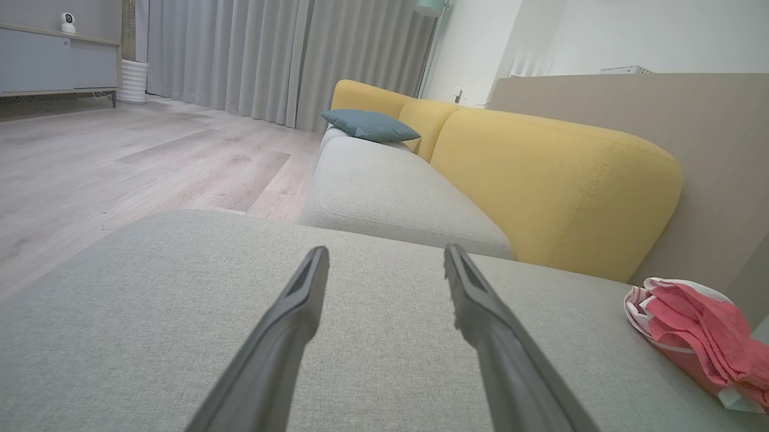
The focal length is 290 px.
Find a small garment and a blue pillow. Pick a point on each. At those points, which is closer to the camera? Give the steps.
Small garment: pixel (697, 336), depth ≈ 32.2 cm
Blue pillow: pixel (367, 124), depth ≈ 171.8 cm
Depths: 32.2 < 171.8
Closer to the camera: small garment
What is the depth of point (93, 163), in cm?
131.6
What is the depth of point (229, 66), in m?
3.260
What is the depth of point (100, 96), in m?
2.511
